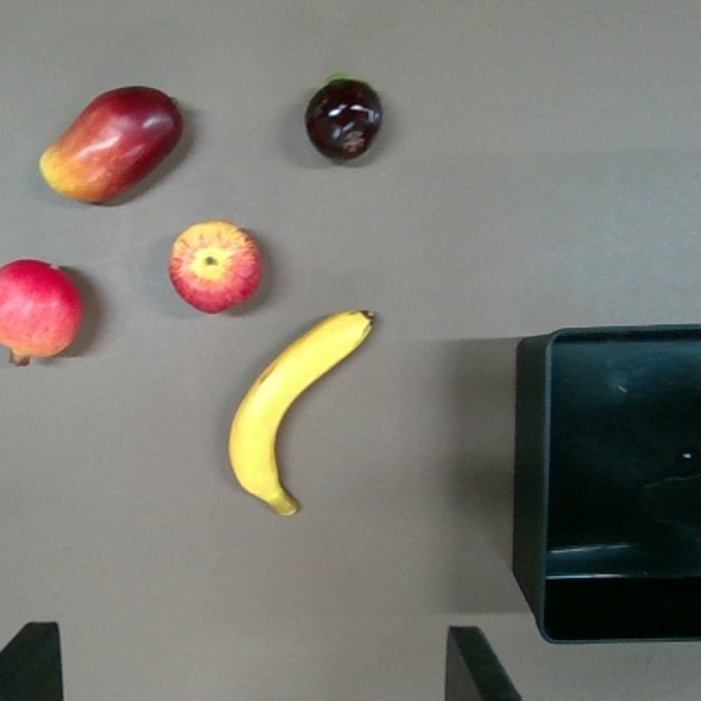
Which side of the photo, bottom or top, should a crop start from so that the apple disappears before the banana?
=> Top
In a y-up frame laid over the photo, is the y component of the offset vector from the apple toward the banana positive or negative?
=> Negative
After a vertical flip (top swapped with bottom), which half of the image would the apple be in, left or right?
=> Left
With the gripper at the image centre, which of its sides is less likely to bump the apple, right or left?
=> Right
